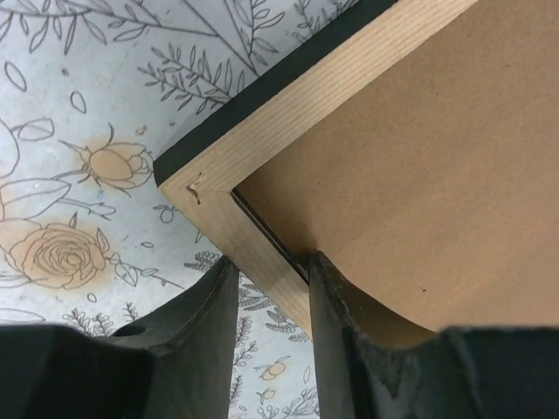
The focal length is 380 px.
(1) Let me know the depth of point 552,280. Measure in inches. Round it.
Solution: 9 in
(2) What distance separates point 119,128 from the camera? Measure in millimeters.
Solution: 113 mm
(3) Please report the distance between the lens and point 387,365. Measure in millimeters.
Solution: 45 mm
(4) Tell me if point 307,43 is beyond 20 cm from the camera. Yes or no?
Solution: no
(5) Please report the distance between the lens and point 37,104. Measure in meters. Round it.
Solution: 0.10 m
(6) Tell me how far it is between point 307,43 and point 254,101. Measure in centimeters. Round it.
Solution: 3 cm
